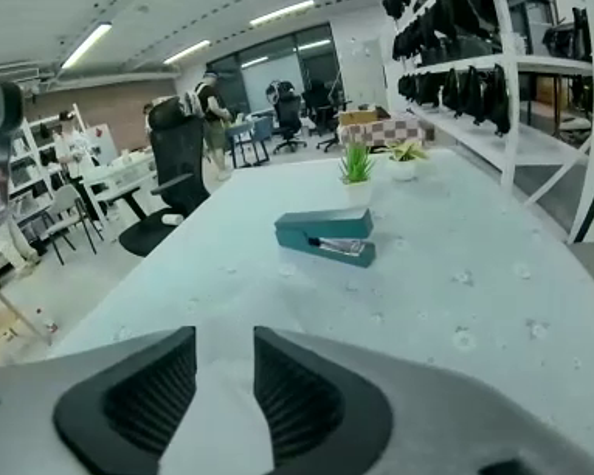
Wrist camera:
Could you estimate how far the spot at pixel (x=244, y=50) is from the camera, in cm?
Looks like 430.9 cm.

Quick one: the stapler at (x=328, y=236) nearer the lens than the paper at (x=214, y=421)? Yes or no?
no

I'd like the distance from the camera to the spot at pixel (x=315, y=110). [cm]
I'd estimate 371.7 cm.

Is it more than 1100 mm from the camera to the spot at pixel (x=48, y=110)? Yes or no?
yes

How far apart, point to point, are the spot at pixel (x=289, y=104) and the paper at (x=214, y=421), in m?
Roughly 4.658 m.

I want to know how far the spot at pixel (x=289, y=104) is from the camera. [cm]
401.8 cm or so.

